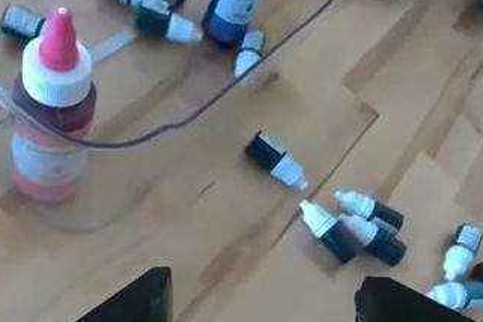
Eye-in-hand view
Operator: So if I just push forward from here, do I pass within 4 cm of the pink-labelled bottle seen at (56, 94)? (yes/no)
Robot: No.
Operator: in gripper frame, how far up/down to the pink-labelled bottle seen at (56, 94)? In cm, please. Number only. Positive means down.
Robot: -3.1
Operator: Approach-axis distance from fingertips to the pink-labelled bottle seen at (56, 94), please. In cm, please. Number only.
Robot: 10.3
